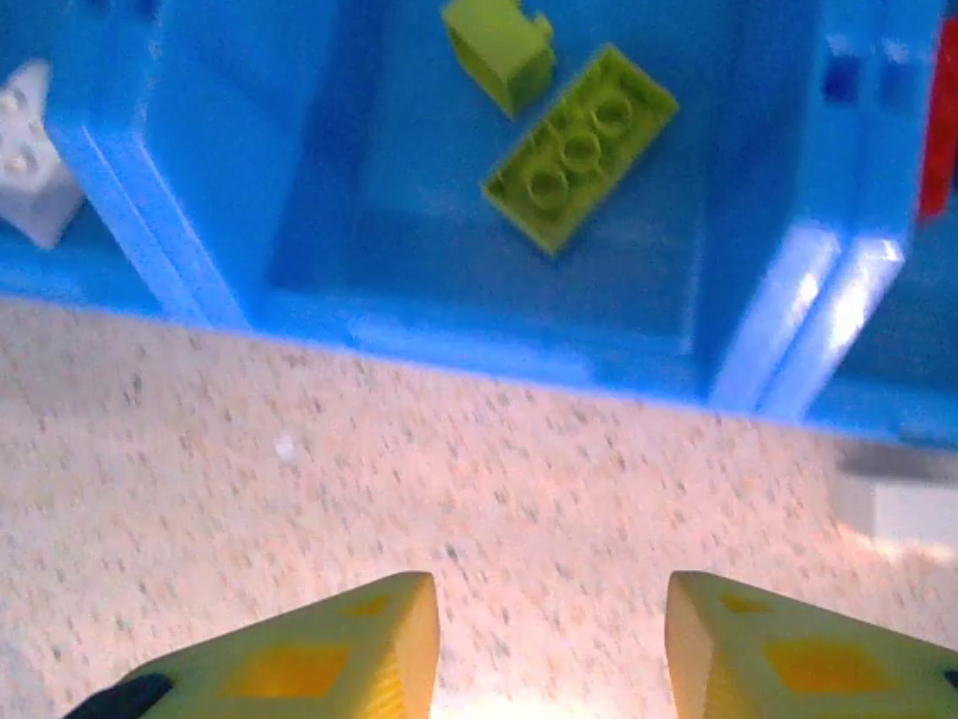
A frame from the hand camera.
To keep the small block seen at (500, 41) from colliding with the white brick seen at (32, 152), which sideways direction in the image should it not be moved, left or right?
Left

Right or left: which direction should I push the white brick seen at (32, 152) to close its gap with the photo's centre line?
Right

